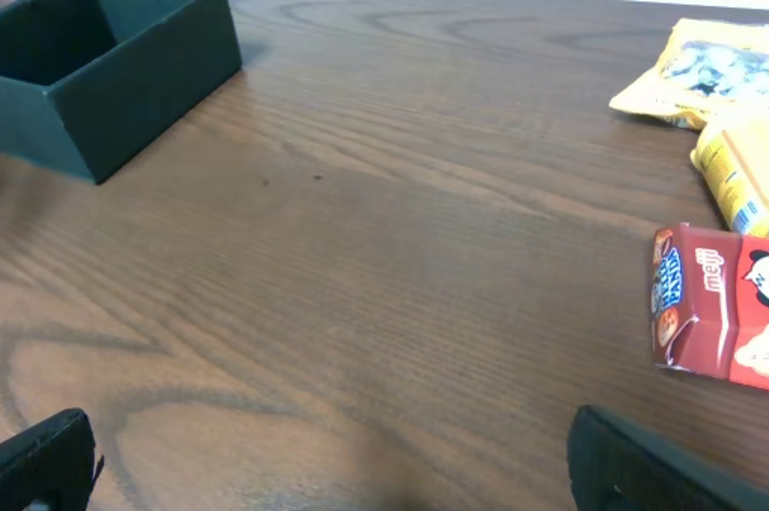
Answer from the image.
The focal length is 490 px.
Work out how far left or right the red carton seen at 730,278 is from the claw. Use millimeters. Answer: Approximately 172 mm right.
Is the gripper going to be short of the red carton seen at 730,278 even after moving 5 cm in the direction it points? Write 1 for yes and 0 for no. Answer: 1
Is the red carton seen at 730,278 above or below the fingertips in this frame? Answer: In the frame, the red carton seen at 730,278 is above the fingertips.
